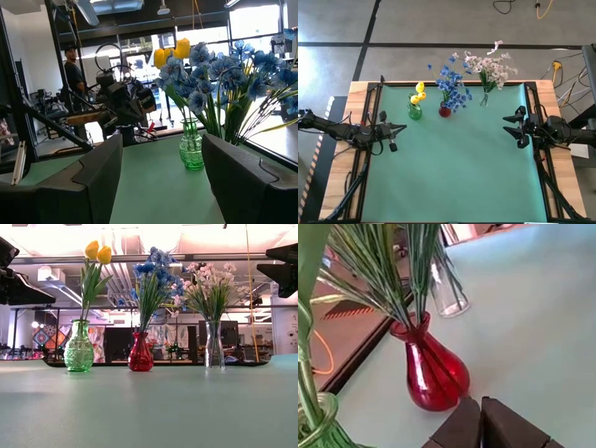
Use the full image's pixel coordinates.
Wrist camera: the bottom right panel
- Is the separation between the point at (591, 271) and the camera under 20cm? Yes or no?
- no
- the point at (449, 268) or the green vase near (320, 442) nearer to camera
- Looks like the green vase near (320, 442).
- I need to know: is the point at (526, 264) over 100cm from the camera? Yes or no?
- no
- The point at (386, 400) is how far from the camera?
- 40.3cm, roughly.
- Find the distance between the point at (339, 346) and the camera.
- Its depth is about 285.9cm.
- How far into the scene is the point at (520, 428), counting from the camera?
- About 8.0cm.
